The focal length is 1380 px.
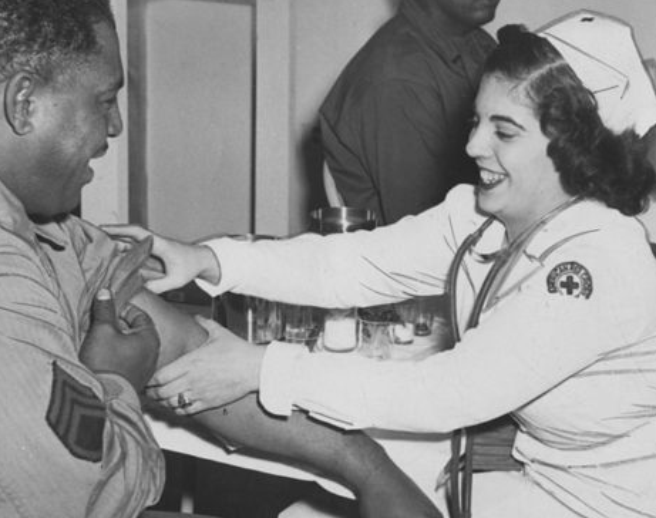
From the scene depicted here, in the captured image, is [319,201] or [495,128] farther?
[319,201]

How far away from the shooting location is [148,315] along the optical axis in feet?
6.68

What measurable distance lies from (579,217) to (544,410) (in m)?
0.29

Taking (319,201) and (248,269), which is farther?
(319,201)

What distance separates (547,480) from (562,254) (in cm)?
36

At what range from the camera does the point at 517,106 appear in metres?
2.06

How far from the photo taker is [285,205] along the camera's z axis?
4.97 meters

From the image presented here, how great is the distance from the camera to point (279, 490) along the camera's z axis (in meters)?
3.55

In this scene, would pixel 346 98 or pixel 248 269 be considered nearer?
pixel 248 269

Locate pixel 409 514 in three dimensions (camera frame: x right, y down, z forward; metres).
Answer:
(0.11, 0.35, 1.91)

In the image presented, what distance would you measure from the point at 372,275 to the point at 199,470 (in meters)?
1.36

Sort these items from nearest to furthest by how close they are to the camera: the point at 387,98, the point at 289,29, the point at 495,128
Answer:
1. the point at 495,128
2. the point at 387,98
3. the point at 289,29

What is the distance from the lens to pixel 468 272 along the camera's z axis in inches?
88.7

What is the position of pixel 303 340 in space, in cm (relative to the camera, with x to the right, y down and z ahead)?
(-4, 14, 241)

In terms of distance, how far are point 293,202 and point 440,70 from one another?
1664 mm

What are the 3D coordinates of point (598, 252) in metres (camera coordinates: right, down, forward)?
(0.39, -0.01, 1.98)

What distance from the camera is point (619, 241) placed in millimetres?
2005

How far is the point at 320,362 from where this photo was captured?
198cm

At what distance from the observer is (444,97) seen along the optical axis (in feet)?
11.6

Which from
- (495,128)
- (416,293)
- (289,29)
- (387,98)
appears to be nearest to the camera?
(495,128)

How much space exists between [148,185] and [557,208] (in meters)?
3.14

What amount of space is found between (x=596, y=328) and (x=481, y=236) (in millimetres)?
365

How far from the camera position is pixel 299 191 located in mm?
5157
